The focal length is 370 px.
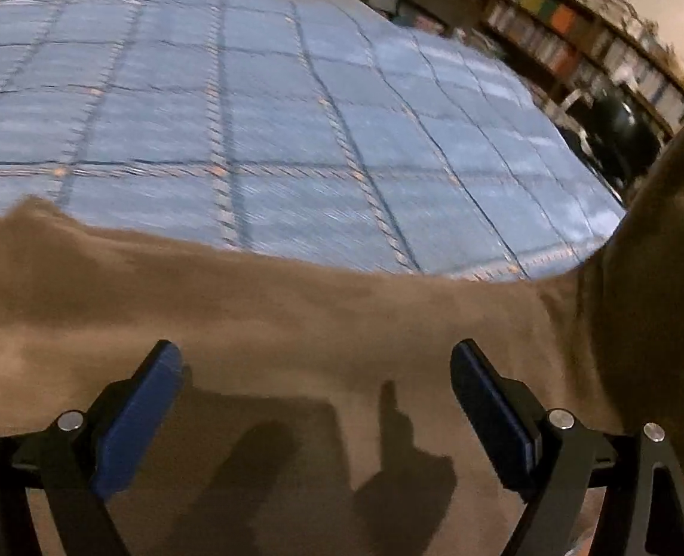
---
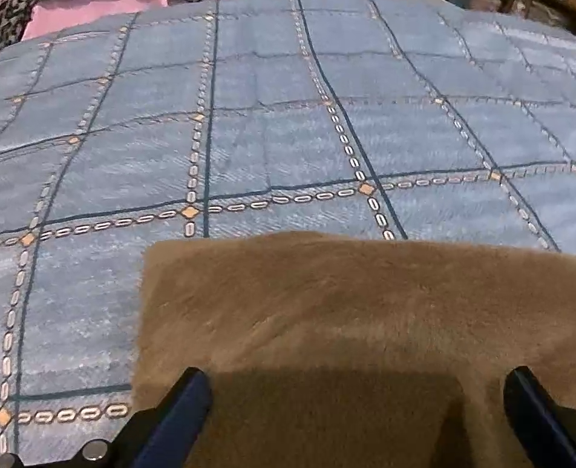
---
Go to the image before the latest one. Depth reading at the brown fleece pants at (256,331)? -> 17.1 cm
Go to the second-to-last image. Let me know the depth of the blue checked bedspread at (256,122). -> 32.4 cm
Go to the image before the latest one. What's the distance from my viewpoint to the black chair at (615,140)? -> 124.9 cm
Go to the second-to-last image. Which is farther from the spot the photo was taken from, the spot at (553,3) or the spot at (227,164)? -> the spot at (553,3)
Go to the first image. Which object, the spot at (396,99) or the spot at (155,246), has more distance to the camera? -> the spot at (396,99)
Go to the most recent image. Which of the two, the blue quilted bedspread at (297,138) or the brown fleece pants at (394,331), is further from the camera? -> the blue quilted bedspread
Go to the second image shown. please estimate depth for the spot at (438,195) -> 27.0 cm
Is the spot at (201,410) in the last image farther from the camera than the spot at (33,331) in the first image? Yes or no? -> no
